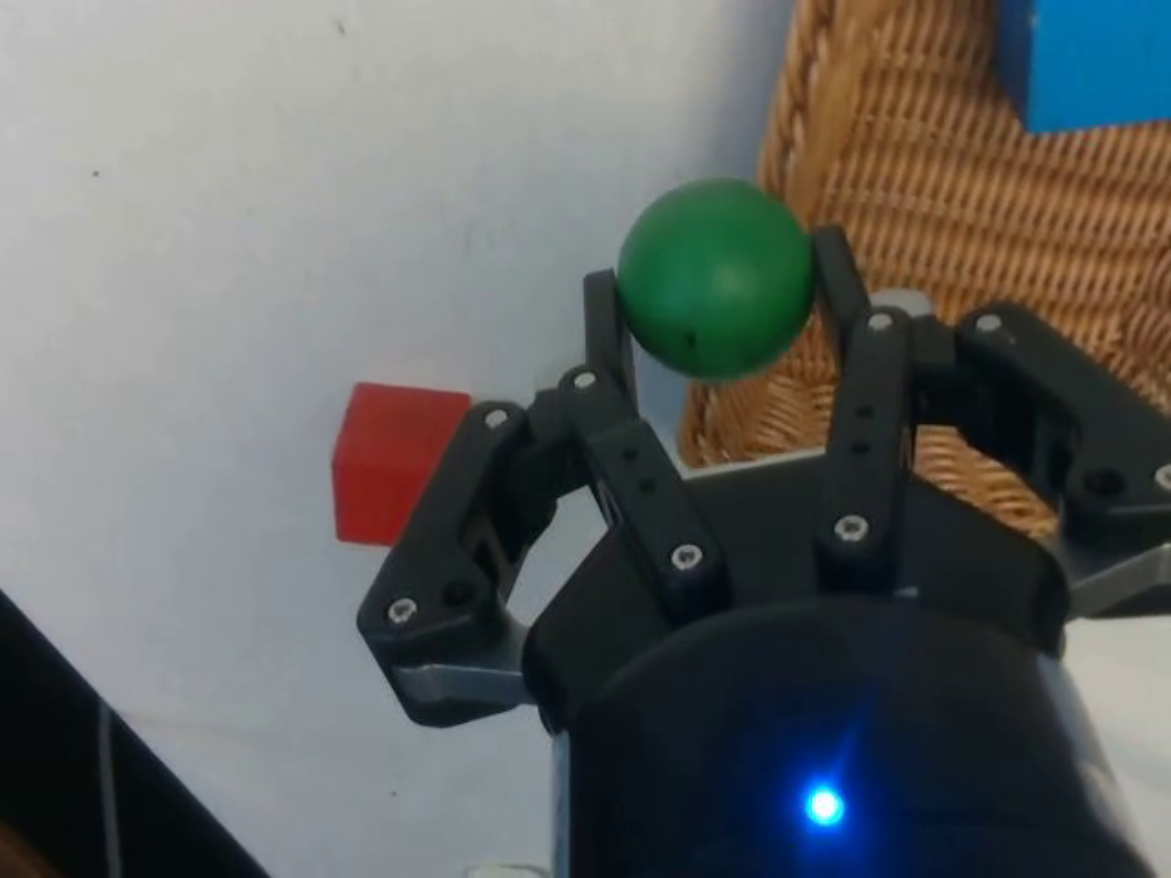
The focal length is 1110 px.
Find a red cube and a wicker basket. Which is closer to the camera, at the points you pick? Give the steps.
Red cube: pixel (396, 428), depth ≈ 45.2 cm
Wicker basket: pixel (897, 141), depth ≈ 37.7 cm
Depths: 37.7 < 45.2
Closer to the camera: wicker basket
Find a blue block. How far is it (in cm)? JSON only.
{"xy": [1080, 63], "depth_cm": 30.4}
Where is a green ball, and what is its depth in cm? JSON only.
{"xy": [721, 282], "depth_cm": 20.0}
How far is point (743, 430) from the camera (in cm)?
42.2
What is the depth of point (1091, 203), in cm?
38.9
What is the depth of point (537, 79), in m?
0.38
